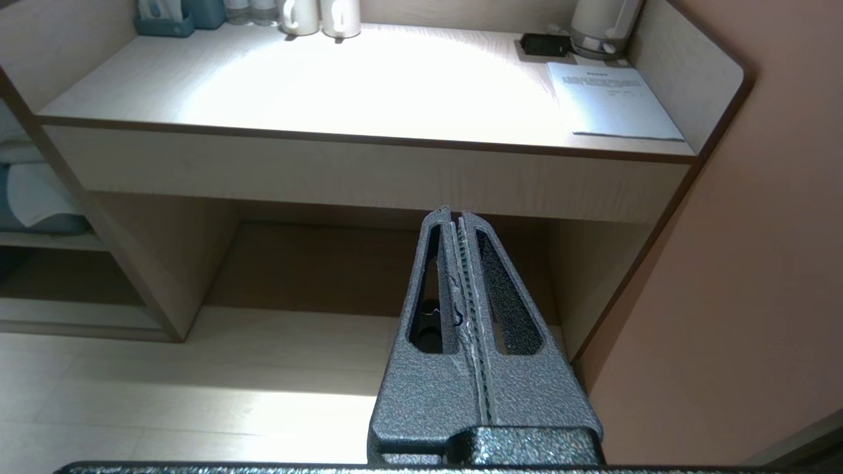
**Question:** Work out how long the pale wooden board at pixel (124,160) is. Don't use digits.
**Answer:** one thousand one hundred seventeen millimetres

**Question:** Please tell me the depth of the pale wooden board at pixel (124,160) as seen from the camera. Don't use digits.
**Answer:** seven hundred seventy-eight millimetres

